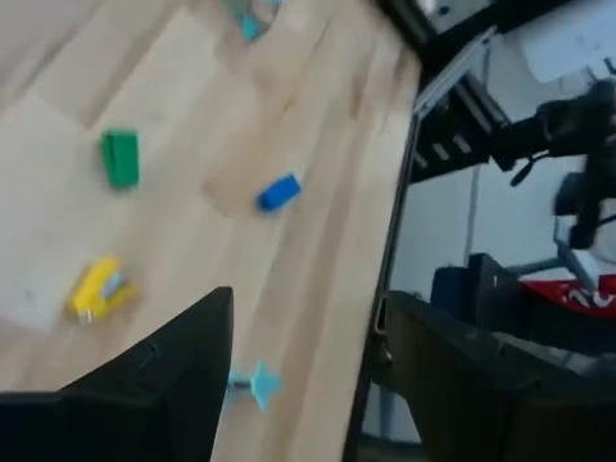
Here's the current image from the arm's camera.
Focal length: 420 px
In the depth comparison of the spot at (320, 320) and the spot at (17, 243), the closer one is the spot at (17, 243).
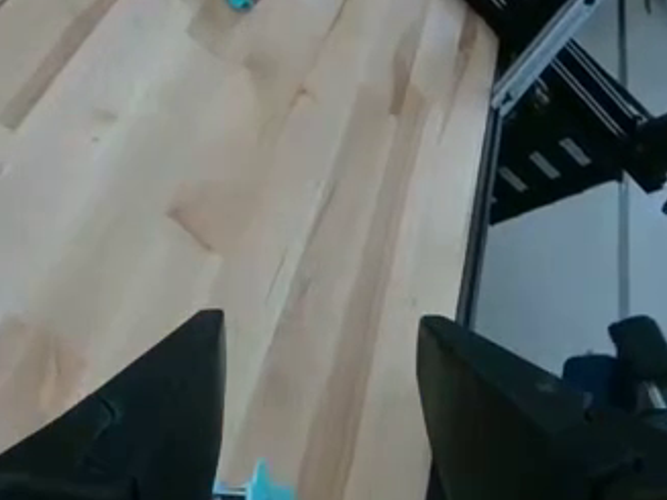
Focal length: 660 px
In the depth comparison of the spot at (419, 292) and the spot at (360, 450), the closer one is the spot at (360, 450).
